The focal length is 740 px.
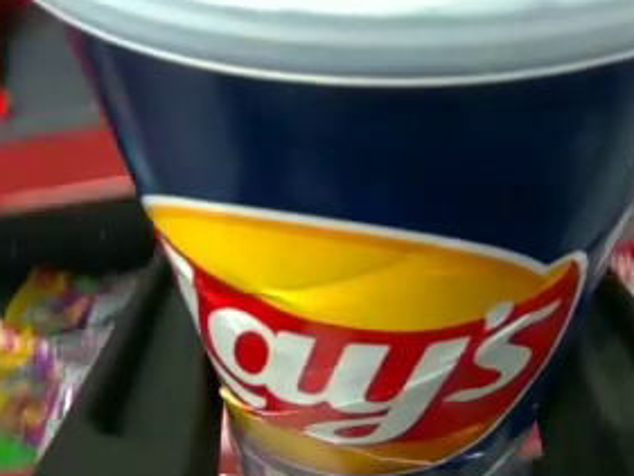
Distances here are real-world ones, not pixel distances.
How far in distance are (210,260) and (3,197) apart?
1.374 ft

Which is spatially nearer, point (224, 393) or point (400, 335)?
point (400, 335)

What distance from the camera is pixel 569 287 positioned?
0.227 feet

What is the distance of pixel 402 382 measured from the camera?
0.072 metres

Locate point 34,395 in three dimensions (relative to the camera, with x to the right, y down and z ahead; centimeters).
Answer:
(-29.9, 17.0, 78.0)

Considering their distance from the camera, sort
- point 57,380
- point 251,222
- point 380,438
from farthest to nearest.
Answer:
point 57,380
point 380,438
point 251,222

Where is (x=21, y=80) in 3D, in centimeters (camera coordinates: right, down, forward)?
(-19.2, -10.2, 47.9)

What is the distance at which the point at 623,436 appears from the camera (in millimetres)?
76

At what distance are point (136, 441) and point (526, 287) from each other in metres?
0.043

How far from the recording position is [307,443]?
0.084 metres

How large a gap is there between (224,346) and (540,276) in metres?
0.033

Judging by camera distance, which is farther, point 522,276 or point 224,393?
point 224,393

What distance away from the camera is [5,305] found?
887 mm

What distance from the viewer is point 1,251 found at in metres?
0.913

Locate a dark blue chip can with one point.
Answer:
(382, 253)

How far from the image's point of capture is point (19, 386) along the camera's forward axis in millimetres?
789

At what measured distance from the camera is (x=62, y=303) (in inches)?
34.41

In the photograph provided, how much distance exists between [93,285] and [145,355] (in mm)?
848
